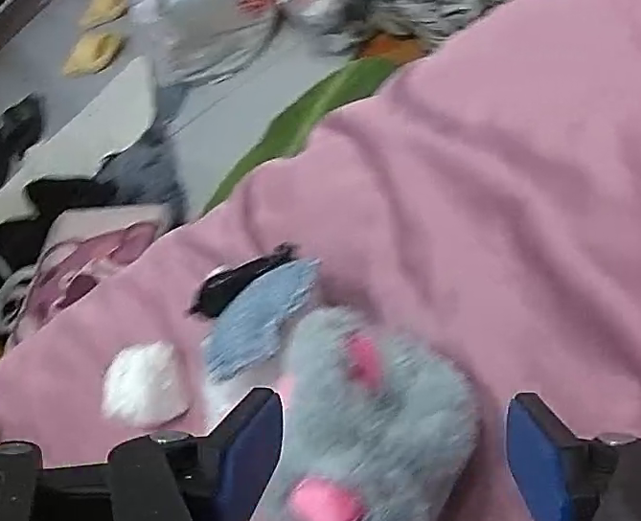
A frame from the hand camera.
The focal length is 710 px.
[INFO] the grey plush at column 373, row 446 z-depth: 0.214 metres.
[INFO] the spot at column 294, row 8 z-depth: 1.207 metres.
[INFO] the spot at column 191, row 260 z-depth: 0.416 metres.
[INFO] the spot at column 132, row 375 z-depth: 0.365 metres.
[INFO] the spot at column 60, row 188 z-depth: 1.382 metres.
